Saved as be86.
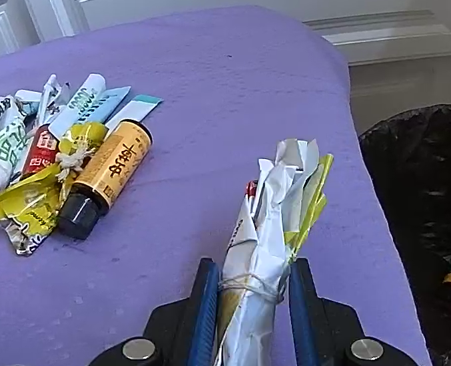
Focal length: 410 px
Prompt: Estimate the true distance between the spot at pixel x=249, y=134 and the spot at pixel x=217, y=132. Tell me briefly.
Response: Roughly 2.0 cm.

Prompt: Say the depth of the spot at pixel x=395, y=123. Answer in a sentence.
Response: It's 34.5 cm away.

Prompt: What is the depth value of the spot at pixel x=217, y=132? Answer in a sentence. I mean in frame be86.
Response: That's 24.1 cm.

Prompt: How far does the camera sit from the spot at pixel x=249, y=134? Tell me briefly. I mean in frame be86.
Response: Approximately 23.3 cm.

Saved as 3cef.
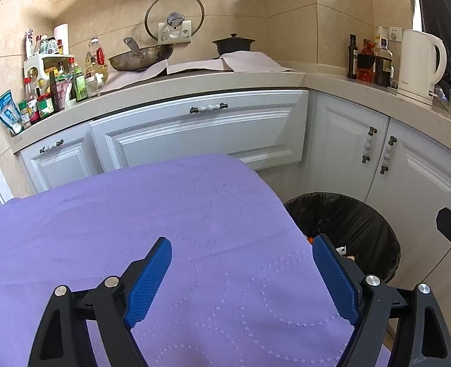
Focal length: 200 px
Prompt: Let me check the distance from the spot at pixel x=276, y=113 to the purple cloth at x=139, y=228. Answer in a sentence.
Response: My estimate is 60.3 cm.

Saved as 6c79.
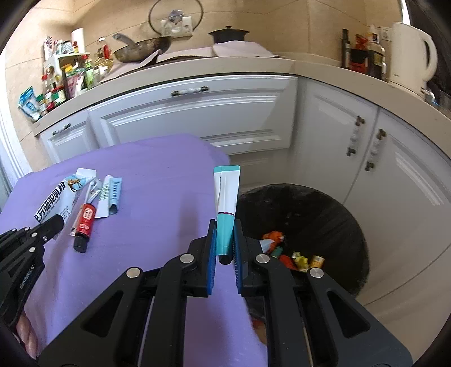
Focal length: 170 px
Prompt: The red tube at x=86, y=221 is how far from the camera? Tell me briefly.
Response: 17.4 cm or so.

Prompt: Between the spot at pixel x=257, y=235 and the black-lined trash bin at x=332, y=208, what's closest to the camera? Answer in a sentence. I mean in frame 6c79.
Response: The black-lined trash bin at x=332, y=208 is closer.

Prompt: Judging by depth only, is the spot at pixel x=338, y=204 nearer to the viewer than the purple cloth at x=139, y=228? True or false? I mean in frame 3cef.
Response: False.

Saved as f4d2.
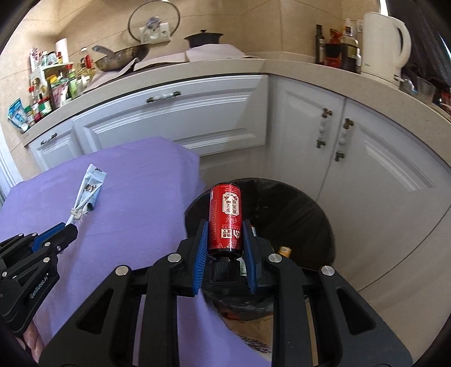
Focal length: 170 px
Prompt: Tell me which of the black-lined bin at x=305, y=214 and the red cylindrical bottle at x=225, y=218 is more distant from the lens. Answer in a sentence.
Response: My answer is the black-lined bin.

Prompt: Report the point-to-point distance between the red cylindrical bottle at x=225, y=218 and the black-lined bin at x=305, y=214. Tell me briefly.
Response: Somewhere around 26.3 cm.

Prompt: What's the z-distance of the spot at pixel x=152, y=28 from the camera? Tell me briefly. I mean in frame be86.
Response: Maybe 41.3 cm.

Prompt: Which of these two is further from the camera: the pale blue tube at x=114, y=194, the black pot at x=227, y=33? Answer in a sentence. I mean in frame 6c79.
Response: It's the black pot.

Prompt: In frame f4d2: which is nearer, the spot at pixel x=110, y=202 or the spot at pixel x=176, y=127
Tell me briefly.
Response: Going with the spot at pixel x=110, y=202.

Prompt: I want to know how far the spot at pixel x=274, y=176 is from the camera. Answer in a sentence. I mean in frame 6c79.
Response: I'd estimate 87.6 cm.

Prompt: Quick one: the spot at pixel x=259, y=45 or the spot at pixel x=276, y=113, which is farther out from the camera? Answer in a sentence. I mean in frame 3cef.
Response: My answer is the spot at pixel x=259, y=45.

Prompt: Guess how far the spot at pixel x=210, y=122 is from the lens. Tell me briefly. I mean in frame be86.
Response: 25.1 cm from the camera.

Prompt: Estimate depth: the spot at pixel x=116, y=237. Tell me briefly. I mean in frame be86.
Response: Looks like 19.3 cm.

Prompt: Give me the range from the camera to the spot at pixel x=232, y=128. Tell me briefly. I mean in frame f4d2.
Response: Depth: 67.1 cm.

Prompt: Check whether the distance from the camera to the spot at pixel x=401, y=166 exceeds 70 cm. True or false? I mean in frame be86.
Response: False.

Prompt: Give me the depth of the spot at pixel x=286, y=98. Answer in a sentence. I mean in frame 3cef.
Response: The depth is 66.4 cm.

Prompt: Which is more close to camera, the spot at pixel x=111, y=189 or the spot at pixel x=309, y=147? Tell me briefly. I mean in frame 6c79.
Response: the spot at pixel x=111, y=189

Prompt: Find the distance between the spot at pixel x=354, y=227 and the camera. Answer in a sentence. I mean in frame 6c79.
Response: That's 25.2 cm.

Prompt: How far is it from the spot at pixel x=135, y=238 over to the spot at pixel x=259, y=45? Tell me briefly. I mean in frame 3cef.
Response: Estimated: 127.6 cm.

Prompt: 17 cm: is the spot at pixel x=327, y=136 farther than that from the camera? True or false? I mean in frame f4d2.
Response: True.

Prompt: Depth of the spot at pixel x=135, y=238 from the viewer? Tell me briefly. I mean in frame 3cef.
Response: Roughly 26.8 cm.

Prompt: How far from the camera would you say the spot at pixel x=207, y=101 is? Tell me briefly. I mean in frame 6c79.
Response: About 53.5 cm from the camera.

